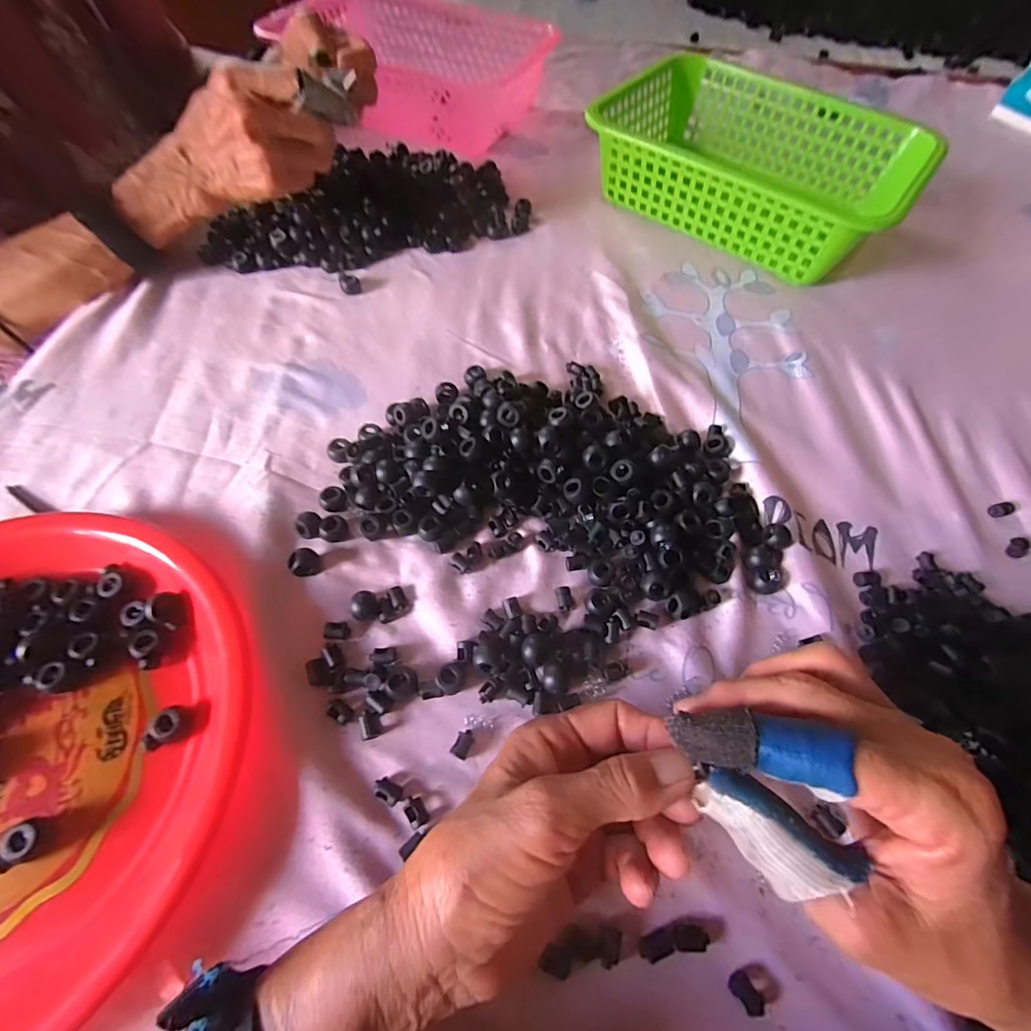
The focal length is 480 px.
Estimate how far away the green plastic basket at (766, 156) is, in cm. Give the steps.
Edges: (585, 108), (905, 216)
Real span ≈ 34.8 cm
Span in pixels = √((905 - 585)² + (216 - 108)²) = 338 px
Distance = focal length · real span / span in pixels = 480 · 34.8 / 338 = 49.4 cm
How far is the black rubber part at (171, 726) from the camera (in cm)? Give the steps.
Edges: (142, 738), (194, 717)
Real span ≈ 2.9 cm
Span in pixels = √((194 - 142)² + (738 - 717)²) = 56 px
Distance = focal length · real span / span in pixels = 480 · 2.9 / 56 = 24.9 cm
